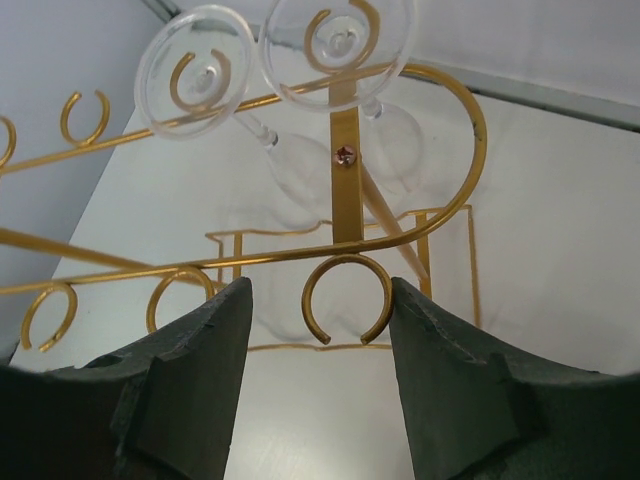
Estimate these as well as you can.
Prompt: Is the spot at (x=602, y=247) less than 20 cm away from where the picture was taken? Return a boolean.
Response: false

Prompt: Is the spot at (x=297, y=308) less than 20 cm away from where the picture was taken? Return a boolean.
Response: false

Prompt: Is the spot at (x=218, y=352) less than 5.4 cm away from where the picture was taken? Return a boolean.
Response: false

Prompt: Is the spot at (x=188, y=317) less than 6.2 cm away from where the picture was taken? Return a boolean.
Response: false

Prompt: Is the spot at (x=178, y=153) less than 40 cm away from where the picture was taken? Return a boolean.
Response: false

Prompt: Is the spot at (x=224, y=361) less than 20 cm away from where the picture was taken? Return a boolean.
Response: true

